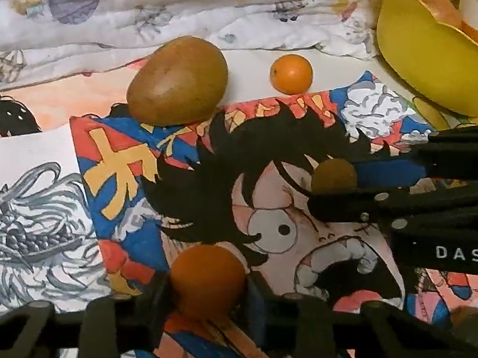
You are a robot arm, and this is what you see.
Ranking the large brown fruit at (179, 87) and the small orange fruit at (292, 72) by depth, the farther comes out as the small orange fruit.
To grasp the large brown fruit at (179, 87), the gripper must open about 5.3 cm.
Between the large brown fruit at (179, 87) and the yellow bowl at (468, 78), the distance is 27.8 cm.
